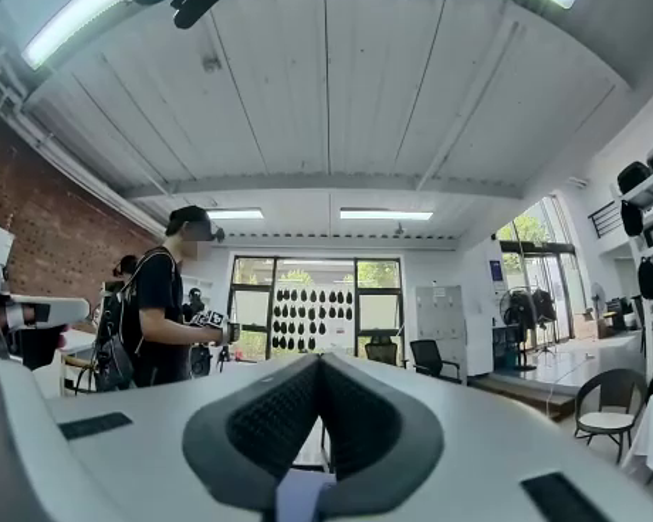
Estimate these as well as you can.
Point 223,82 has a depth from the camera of 4.2ft.
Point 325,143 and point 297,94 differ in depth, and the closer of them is point 297,94.
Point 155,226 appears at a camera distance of 9.9ft.
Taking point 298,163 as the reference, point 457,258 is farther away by 6.4ft.
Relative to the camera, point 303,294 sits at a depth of 14.1ft.
